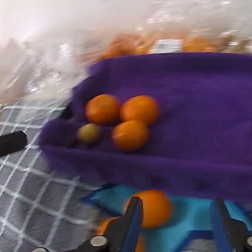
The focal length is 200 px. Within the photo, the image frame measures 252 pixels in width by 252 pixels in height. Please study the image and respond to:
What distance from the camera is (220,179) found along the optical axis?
0.445 feet

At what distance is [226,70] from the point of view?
0.870ft

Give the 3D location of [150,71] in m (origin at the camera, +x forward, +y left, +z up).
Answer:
(0.315, -0.035, 0.086)

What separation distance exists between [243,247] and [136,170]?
11.4cm

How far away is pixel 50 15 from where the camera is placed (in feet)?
1.771

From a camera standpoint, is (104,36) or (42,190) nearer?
(42,190)

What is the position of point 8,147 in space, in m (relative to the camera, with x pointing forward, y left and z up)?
(0.165, 0.110, -0.016)

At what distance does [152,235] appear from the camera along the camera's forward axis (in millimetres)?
147

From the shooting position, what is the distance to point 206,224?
139 mm

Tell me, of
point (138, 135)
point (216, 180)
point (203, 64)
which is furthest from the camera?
point (203, 64)

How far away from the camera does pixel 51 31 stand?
1.899 ft

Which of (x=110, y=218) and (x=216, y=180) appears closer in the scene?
(x=216, y=180)

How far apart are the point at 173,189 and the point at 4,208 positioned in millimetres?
218

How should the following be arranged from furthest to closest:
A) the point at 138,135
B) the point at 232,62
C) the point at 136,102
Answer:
the point at 232,62 > the point at 136,102 > the point at 138,135

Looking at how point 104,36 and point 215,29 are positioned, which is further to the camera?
point 104,36

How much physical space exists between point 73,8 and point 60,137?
0.432 metres

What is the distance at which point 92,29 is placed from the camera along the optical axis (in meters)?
0.515

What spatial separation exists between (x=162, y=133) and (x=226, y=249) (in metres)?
0.161

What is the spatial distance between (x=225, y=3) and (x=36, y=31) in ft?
1.919

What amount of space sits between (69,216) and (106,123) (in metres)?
0.119

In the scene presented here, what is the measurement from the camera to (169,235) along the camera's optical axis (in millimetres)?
143

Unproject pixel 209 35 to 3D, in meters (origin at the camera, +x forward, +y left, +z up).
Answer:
(0.334, -0.144, 0.175)

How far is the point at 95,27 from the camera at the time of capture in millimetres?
507
